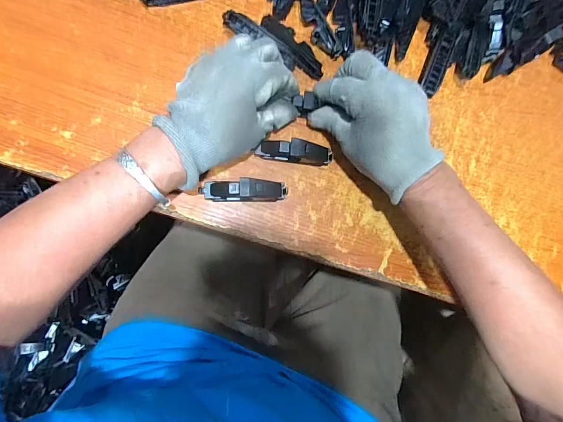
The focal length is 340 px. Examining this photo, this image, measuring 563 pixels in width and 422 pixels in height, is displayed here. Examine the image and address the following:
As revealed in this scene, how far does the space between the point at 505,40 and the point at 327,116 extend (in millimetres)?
233

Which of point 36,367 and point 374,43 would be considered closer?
point 374,43

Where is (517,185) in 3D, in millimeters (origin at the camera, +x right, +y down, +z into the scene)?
(263, -28, 383)

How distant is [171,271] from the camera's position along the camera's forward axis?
404 mm

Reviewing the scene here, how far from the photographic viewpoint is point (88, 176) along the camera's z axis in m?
0.26

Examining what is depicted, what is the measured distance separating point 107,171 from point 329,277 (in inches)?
12.55

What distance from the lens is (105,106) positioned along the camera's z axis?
12.78 inches

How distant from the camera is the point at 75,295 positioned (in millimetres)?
582

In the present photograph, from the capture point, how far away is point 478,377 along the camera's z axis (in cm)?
37.6

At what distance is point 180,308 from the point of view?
0.39m

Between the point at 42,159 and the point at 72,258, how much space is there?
12.0 cm

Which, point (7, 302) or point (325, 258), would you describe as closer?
point (7, 302)

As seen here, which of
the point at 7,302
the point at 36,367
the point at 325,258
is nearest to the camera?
the point at 7,302

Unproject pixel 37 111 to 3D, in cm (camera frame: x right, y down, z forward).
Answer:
(-22.5, -9.2, 31.4)

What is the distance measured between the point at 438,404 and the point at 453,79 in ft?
1.34

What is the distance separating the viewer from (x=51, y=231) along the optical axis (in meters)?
0.24

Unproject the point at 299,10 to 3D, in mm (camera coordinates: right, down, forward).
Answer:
(19, -215, 367)

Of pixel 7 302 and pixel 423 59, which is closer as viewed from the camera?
pixel 7 302

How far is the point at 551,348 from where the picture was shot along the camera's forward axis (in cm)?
24.7

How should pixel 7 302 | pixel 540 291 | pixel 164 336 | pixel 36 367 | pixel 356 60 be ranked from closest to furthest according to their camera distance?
pixel 7 302
pixel 540 291
pixel 356 60
pixel 164 336
pixel 36 367

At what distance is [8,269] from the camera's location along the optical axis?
231 millimetres

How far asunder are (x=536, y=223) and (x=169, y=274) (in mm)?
419

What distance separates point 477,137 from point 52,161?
1.424 feet
